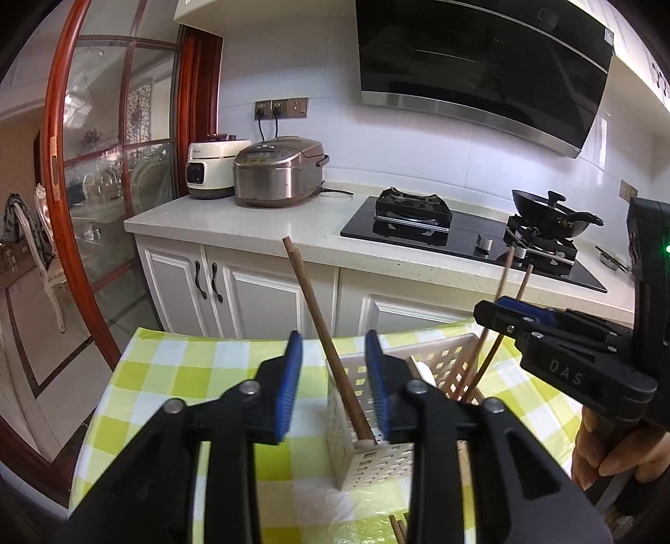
nearest to cam (pixel (457, 260)|pixel (134, 254))	pixel (457, 260)
camera range to pixel (172, 139)	36.9 in
distance pixel (134, 254) to pixel (172, 139)	22.6 in
depth of pixel (143, 368)	12.2 in
depth to pixel (282, 243)	21.2 in
pixel (383, 66) depth from viewpoint	25.1 in
pixel (413, 277) camera range	19.4 in
